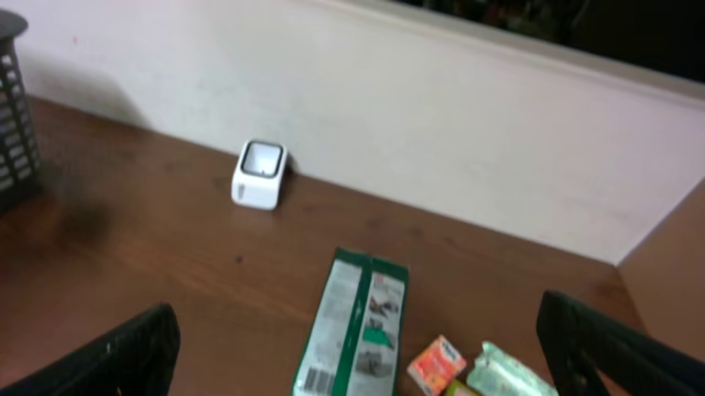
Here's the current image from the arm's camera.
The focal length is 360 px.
How much distance separates the camera from the spot at column 197, row 41?

68.2 centimeters

the white scanner at column 260, row 174 or the green pack at column 354, row 326 nearer to camera

the green pack

Less than 50 centimeters between the lens and the wall at column 463, row 121? Answer yes or no.

no

Is it the case that the spot at column 532, row 178 lies farther from the camera than the spot at column 454, row 36? Answer yes or no.

yes

Find the distance between the spot at column 532, row 178 and the white scanner at column 260, row 174.

53.9 centimeters

From this vantage point, how far off is the spot at column 571, row 150?

66.3 centimeters

How far is the spot at column 415, row 130 from me, looking through this camera?

70.2 centimeters

Distance of the spot at column 697, row 264 from the lens?

61.5 centimeters

